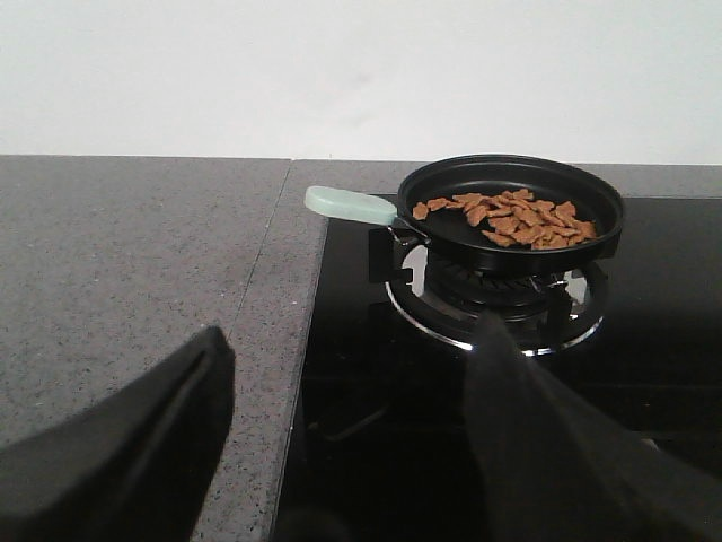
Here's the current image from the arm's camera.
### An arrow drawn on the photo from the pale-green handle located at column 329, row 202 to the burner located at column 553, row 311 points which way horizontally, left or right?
right

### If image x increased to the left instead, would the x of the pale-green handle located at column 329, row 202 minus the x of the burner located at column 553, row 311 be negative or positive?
positive

